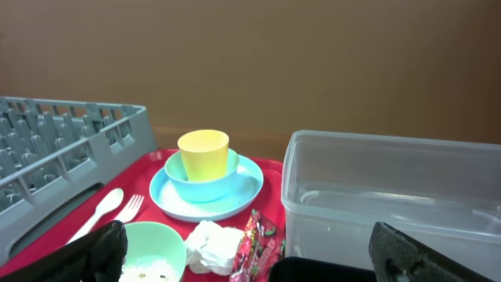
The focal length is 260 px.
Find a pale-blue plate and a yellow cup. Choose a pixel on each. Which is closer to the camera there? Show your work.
Pale-blue plate: pixel (243, 199), depth ≈ 39.1 cm
Yellow cup: pixel (204, 153), depth ≈ 35.5 cm
Depths: 35.5 < 39.1
Closer: yellow cup
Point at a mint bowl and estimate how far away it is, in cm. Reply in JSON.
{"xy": [196, 188], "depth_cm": 36.6}
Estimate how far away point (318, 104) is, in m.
0.583
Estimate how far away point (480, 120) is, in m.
0.521
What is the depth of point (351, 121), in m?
0.582
